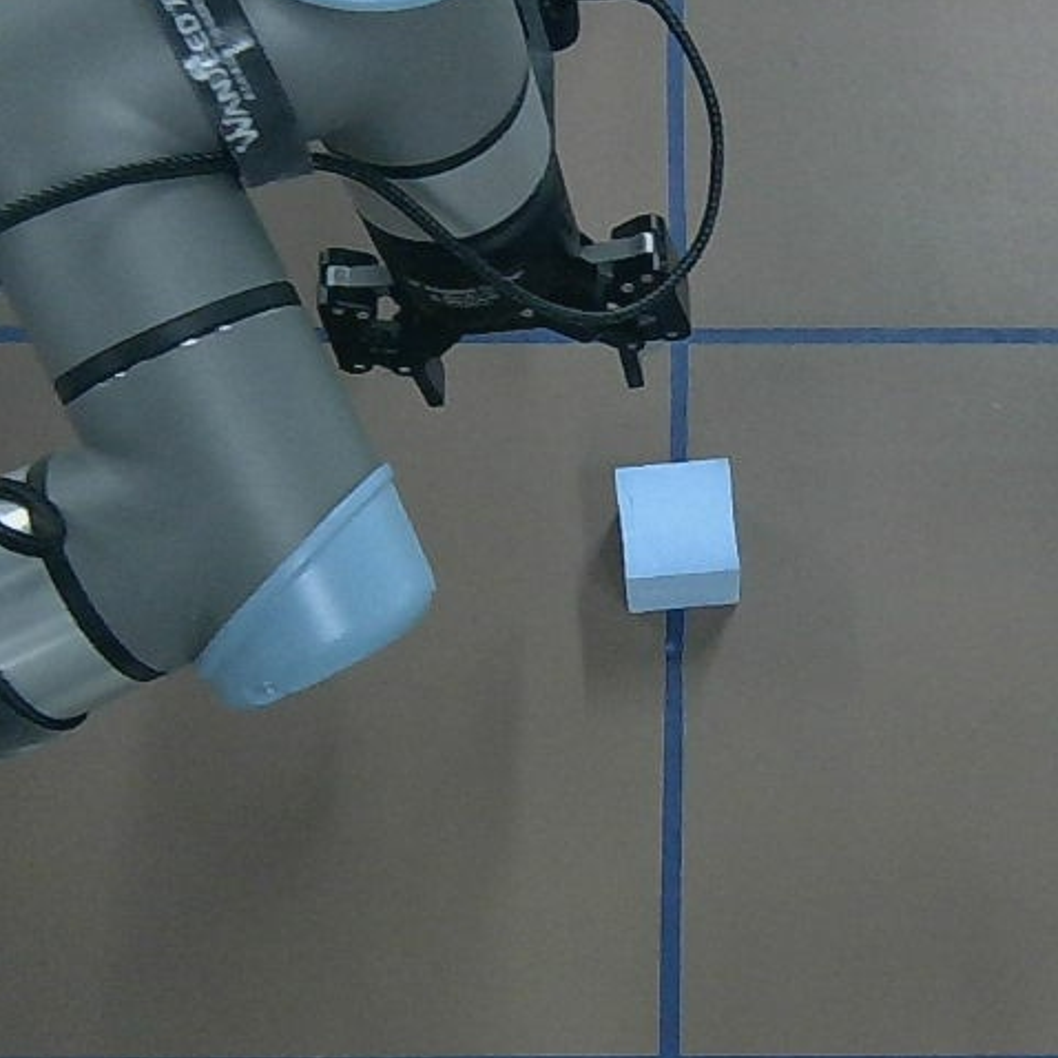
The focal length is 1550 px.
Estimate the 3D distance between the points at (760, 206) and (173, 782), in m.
0.467
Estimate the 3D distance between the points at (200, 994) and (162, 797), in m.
0.102
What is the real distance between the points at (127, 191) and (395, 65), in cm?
8.4
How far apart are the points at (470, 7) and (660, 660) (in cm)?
43.9
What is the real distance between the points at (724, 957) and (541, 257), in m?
0.382
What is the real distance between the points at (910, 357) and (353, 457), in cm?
49.7
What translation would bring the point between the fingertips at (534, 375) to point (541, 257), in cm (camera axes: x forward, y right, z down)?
-14.0, 1.9, -3.0
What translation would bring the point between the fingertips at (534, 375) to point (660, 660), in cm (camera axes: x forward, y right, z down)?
11.3, 5.4, 14.2
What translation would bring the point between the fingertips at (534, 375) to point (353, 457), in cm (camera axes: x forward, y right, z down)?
-25.7, -2.4, 4.8
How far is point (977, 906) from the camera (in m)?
0.788
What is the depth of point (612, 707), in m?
0.820
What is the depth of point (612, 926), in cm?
78.3
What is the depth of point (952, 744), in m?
0.817
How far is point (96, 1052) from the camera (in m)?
0.758
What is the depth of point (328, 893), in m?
0.787
